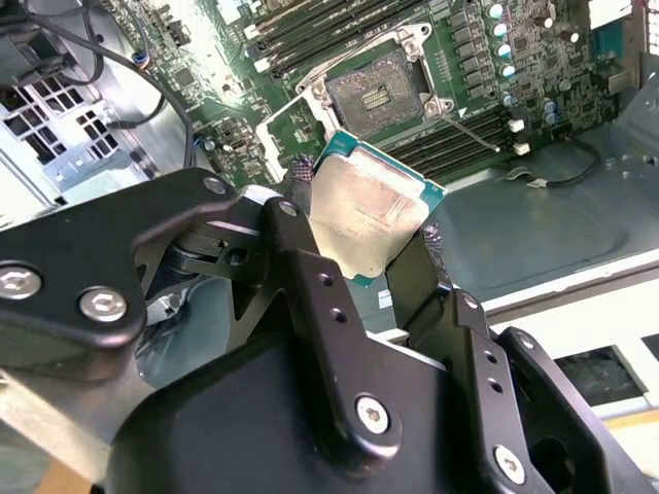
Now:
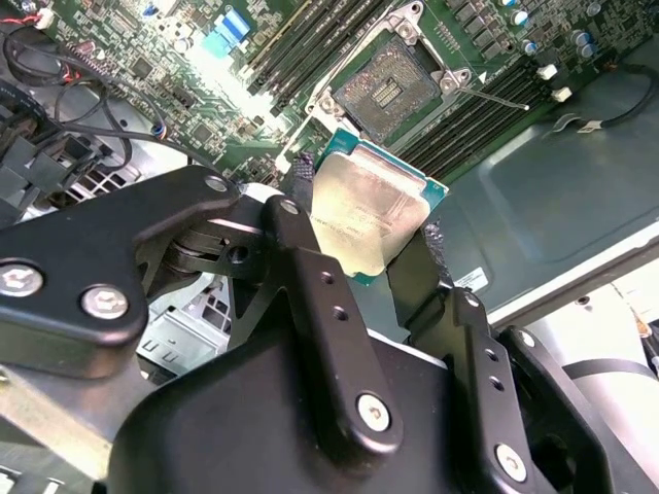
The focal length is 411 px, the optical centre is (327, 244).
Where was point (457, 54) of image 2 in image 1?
[447, 84]
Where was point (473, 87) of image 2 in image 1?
[452, 118]
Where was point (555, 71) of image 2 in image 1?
[522, 127]
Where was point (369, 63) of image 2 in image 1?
[368, 65]
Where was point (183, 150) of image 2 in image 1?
[159, 88]
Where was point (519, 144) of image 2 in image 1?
[474, 181]
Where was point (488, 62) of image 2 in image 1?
[471, 100]
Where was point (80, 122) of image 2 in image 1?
[53, 21]
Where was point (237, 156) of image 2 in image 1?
[213, 112]
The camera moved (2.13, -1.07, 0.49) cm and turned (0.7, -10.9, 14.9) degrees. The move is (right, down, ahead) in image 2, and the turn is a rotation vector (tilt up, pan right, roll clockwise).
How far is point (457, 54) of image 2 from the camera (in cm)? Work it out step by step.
In image 1: (447, 84)
Lens distortion: small
Corrected for the turn = (447, 84) rotated by (-0.7, 10.9, -14.9) degrees = (487, 42)
Parallax in x = 487 - 457 = 30 px
Pixels from centre = 487 - 327 = 160 px
Depth = (focal length · move right - pixels from centre · move ahead) / parallax = (411 · 2.13 - 160 · 0.49) / 30 = (875.43 - 78.4) / 30 = 797.03 / 30 = 26.6 cm
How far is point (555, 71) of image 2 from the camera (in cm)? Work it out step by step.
In image 1: (522, 127)
Lens distortion: small
Corrected for the turn = (522, 127) rotated by (-0.7, 10.9, -14.9) degrees = (584, 58)
Parallax in x = 584 - 555 = 29 px
Pixels from centre = 584 - 327 = 257 px
Depth = (focal length · move right - pixels from centre · move ahead) / parallax = (411 · 2.13 - 257 · 0.49) / 29 = (875.43 - 125.93) / 29 = 749.5 / 29 = 25.8 cm
